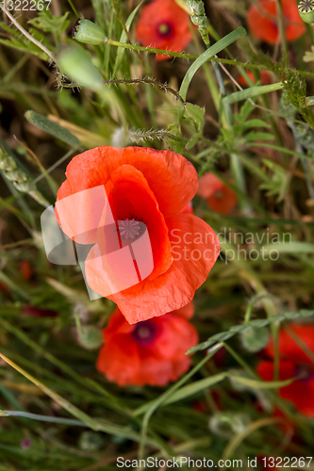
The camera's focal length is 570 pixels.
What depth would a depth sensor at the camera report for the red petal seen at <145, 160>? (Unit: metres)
around 0.242 m
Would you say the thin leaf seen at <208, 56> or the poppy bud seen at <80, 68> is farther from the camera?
the thin leaf
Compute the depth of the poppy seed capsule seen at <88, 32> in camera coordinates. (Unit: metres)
around 0.234 m
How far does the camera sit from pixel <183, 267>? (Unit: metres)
around 0.250 m
